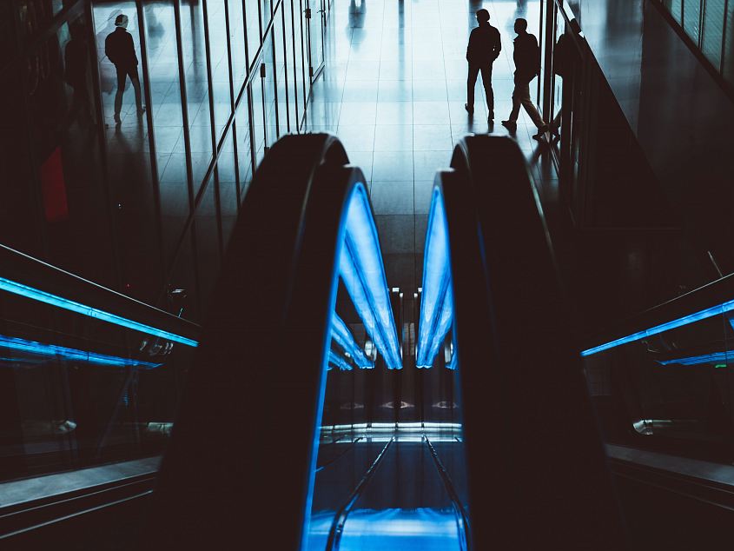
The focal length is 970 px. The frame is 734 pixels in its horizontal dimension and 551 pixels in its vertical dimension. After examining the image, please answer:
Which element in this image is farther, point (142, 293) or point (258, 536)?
point (142, 293)

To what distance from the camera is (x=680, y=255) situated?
12210mm

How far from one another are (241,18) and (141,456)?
753cm

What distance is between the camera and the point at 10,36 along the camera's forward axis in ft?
18.2

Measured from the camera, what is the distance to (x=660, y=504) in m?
3.81

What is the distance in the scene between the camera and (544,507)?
222 centimetres

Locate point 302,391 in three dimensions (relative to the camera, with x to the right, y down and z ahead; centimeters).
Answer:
(-16, 29, 243)

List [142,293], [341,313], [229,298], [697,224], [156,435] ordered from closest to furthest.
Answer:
1. [229,298]
2. [156,435]
3. [142,293]
4. [697,224]
5. [341,313]

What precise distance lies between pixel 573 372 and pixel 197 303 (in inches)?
302

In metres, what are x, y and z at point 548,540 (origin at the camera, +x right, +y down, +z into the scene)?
(0.41, 0.60, 2.18)

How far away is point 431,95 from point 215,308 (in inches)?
615

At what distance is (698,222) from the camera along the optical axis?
31.5 feet

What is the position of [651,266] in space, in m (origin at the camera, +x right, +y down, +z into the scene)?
(3.72, -0.12, 12.54)

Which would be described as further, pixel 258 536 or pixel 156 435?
pixel 156 435

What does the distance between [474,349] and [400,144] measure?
1323cm

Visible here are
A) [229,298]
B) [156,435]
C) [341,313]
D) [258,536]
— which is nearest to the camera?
[258,536]

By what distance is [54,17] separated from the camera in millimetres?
6241

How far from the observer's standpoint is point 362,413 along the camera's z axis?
1183cm

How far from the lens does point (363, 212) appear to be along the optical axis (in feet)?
14.8

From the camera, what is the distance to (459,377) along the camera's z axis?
2.49m

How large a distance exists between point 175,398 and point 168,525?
5726 mm

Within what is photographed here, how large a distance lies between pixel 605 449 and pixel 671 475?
1.58 m

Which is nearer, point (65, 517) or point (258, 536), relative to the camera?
point (258, 536)
